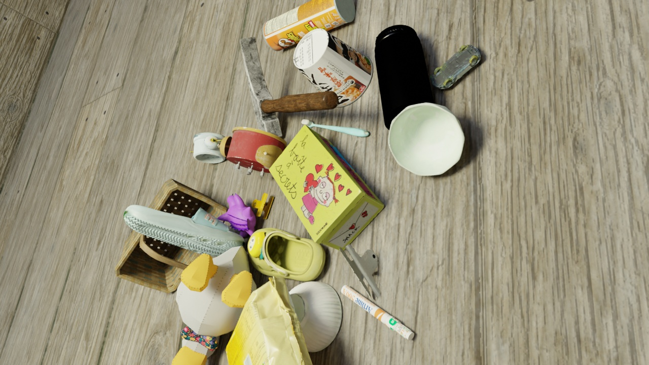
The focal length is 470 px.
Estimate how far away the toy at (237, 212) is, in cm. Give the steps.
Edge pixels: (226, 200), (256, 220)
Physical span parallel to the image plane ~ 7.4 cm
Apparent span = sqrt((256 - 226)**2 + (220 - 200)**2) = 36 px
Depth = focal length * physical span / apparent span = 470 * 7.4 / 36 = 96.6 cm
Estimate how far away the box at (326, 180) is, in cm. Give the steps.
Edge pixels: (286, 147), (359, 234)
Physical span parallel to the image plane ~ 20.8 cm
Apparent span = sqrt((359 - 286)**2 + (234 - 147)**2) = 114 px
Depth = focal length * physical span / apparent span = 470 * 20.8 / 114 = 85.8 cm
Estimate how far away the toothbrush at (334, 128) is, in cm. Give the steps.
Edge pixels: (301, 122), (370, 134)
Physical span parallel to the image plane ~ 14.0 cm
Apparent span = sqrt((370 - 301)**2 + (134 - 122)**2) = 70 px
Depth = focal length * physical span / apparent span = 470 * 14.0 / 70 = 94.0 cm
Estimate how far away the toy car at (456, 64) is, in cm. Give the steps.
Edge pixels: (434, 85), (477, 48)
Physical span parallel to the image plane ~ 9.7 cm
Apparent span = sqrt((477 - 434)**2 + (85 - 48)**2) = 57 px
Depth = focal length * physical span / apparent span = 470 * 9.7 / 57 = 80.0 cm
